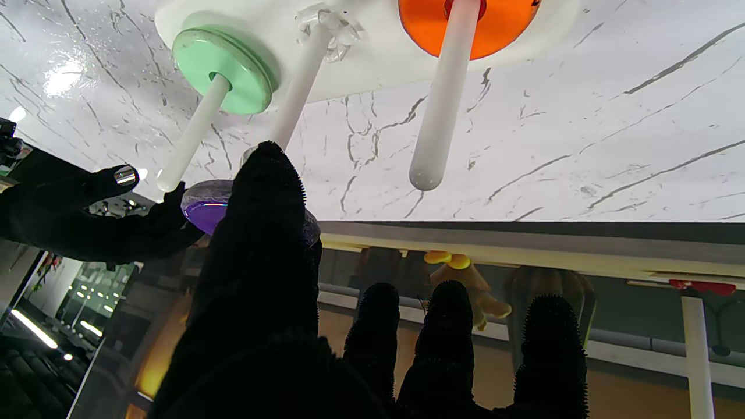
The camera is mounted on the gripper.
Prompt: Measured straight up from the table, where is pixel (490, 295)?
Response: ~3.4 centimetres.

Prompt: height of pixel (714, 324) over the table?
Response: ~2.5 centimetres.

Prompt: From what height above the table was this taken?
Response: ~16.6 centimetres.

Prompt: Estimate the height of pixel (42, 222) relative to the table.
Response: ~15.2 centimetres.

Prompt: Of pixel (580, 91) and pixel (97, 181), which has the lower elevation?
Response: Pixel (580, 91).

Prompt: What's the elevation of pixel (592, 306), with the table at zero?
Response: ~2.7 centimetres.

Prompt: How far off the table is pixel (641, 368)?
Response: ~10.1 centimetres.

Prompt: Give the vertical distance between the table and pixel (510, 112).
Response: ~0.0 centimetres.

